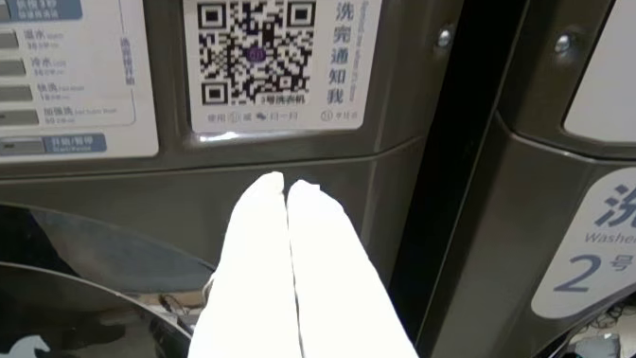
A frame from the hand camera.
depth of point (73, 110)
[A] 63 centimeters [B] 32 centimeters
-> B
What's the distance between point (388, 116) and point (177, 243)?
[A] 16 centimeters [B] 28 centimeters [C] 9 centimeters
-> A
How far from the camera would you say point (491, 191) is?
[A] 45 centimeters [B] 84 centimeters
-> A
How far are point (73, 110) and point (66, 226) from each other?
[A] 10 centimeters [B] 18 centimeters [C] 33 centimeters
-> A
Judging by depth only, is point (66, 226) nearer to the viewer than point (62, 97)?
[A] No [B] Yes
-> A
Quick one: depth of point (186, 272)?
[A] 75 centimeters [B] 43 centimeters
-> B
